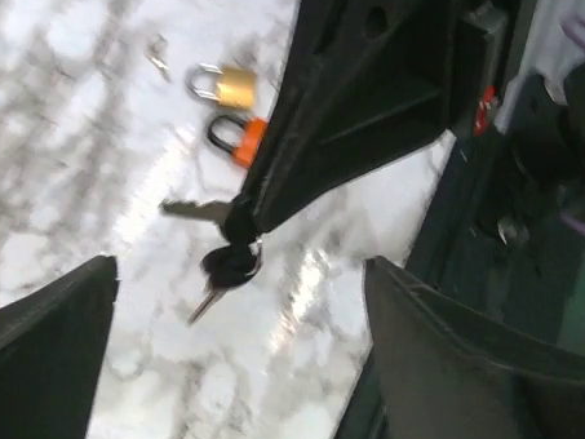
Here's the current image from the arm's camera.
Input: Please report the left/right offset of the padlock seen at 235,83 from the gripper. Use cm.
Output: 1.4 centimetres to the left.
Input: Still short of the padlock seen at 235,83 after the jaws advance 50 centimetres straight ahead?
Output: no
